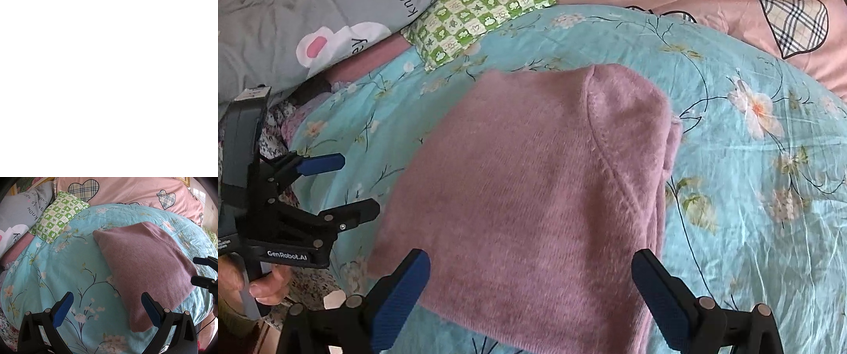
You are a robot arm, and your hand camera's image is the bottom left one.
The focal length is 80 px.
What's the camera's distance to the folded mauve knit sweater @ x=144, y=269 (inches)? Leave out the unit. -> 5.8
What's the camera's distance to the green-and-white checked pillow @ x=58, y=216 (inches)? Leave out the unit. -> 13.3
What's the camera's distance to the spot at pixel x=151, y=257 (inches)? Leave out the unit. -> 6.3
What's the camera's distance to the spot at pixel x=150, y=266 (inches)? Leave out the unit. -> 5.9
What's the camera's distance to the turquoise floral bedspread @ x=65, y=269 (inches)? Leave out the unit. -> 9.0
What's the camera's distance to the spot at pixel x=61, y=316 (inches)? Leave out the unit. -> 2.7
